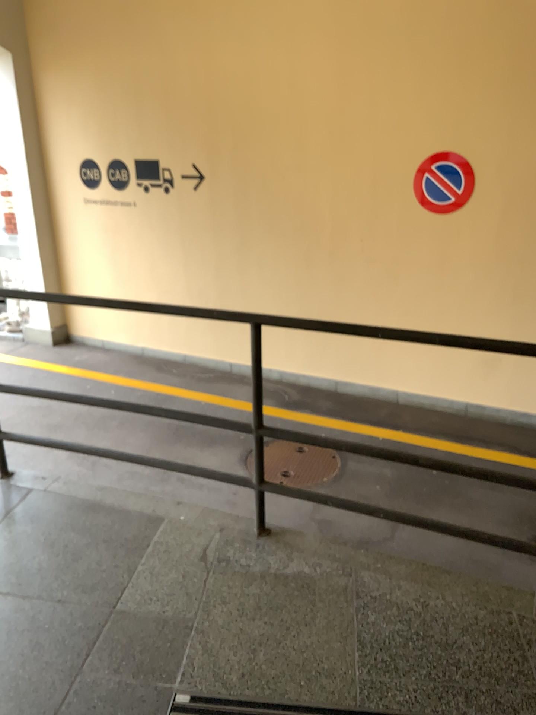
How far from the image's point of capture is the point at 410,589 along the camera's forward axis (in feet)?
6.96

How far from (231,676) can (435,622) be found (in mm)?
692

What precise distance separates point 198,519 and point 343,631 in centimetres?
84

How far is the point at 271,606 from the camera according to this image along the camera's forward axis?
2.07 m

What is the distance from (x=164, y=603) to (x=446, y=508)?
2580 mm

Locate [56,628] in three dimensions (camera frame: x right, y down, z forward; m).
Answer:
(-0.70, 0.93, 1.99)

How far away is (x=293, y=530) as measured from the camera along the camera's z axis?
259 cm

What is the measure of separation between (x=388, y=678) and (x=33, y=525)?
5.06ft

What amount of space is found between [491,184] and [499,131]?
1.51 ft

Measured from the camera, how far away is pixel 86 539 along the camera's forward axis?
2.42 m

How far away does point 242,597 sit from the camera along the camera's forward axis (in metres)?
2.11

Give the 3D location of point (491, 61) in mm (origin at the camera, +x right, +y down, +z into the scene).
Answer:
(1726, -2215, 4613)

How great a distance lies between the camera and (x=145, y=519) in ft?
8.34

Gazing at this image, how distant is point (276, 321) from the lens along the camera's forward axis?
7.13ft

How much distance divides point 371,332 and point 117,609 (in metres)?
1.29

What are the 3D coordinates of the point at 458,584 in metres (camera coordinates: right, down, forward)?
(0.68, 0.84, 2.14)

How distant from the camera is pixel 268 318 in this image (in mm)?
2139

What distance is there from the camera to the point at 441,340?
1.91 m
